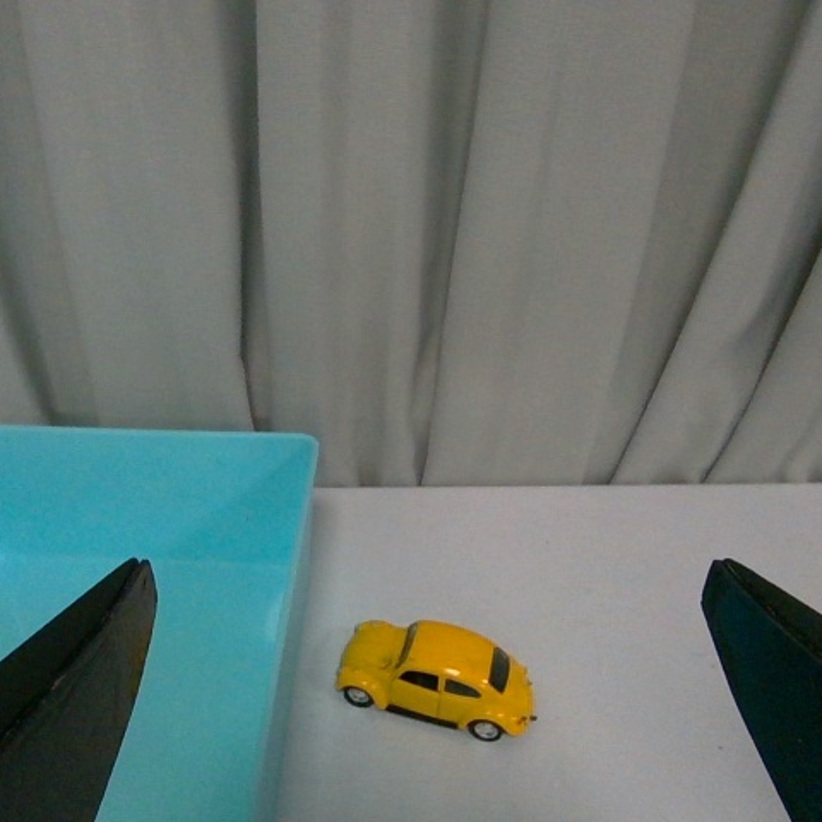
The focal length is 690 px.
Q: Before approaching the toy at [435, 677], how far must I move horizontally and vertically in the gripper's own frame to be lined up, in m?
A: 0.031 meters right; 0.218 meters down.
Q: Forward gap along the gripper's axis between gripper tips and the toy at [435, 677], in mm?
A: 159 millimeters.
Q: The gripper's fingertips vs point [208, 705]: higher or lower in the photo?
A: Higher.
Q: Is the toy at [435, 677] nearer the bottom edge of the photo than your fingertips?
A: Yes.
